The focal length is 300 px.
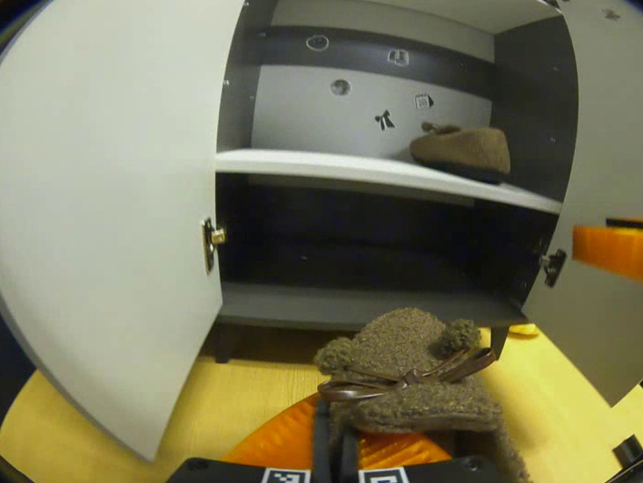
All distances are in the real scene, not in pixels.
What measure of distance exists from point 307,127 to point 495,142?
36.2 centimetres

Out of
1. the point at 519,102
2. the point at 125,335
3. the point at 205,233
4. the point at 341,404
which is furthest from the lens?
the point at 519,102

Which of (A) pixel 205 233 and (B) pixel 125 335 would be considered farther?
(A) pixel 205 233

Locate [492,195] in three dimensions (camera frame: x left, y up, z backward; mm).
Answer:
(-222, 73, -329)

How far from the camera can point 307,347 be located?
17.06 inches

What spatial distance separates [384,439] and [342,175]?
287 mm

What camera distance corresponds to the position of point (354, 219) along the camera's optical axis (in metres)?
0.61

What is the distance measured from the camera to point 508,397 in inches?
12.28

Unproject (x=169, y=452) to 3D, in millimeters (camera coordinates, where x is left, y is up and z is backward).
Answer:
(184, -272, -216)

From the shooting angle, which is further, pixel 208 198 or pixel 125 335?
pixel 208 198

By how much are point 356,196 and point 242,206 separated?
0.23m

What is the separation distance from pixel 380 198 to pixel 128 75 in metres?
0.53

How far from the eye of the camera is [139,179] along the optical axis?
16.1cm

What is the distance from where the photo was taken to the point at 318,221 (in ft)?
2.00

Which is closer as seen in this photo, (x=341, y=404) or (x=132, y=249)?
(x=341, y=404)

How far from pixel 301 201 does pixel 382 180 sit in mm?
290

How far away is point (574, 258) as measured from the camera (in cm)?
29.0

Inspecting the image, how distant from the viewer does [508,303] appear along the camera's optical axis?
1.422 ft

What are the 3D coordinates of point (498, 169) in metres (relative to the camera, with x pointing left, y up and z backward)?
(-0.244, 0.119, -0.341)

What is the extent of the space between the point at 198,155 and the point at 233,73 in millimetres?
216

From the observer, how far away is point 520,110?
41.8cm

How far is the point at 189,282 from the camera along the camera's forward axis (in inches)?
10.16

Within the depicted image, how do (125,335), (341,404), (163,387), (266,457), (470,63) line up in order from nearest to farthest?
(266,457) → (341,404) → (125,335) → (163,387) → (470,63)
